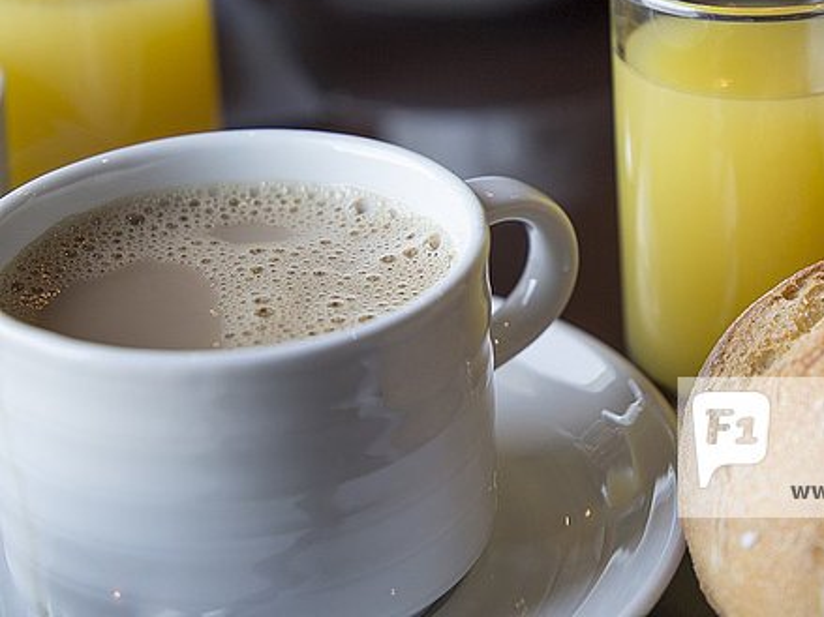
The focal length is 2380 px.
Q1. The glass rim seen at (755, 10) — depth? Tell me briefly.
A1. 46.2 cm, roughly.

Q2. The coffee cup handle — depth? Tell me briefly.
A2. I'd say 46.0 cm.

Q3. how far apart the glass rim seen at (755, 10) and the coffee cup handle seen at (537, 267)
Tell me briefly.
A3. Around 6.5 cm, point to point.

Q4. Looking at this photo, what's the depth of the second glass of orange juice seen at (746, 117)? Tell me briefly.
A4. The second glass of orange juice seen at (746, 117) sits about 47.9 cm away.

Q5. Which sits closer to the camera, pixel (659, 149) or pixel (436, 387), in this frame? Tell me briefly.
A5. That would be pixel (436, 387).

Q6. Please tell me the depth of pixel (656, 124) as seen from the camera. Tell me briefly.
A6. It's roughly 48.8 cm from the lens.

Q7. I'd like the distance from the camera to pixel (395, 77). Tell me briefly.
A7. Its depth is about 64.7 cm.

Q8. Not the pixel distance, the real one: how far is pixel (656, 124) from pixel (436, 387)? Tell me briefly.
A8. Straight line: 10.6 cm.

